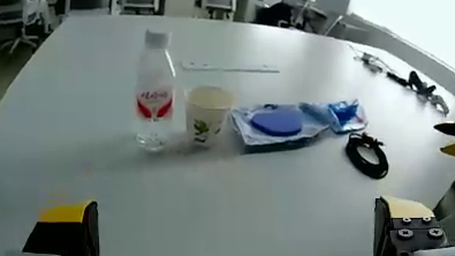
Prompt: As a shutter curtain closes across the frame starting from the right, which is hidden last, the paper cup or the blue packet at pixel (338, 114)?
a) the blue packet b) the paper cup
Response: b

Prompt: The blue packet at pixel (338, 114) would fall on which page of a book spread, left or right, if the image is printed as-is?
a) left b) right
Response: b

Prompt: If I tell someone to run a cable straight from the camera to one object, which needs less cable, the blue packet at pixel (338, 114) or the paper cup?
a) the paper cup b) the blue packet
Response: a

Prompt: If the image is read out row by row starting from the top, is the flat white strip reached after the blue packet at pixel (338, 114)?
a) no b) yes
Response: a

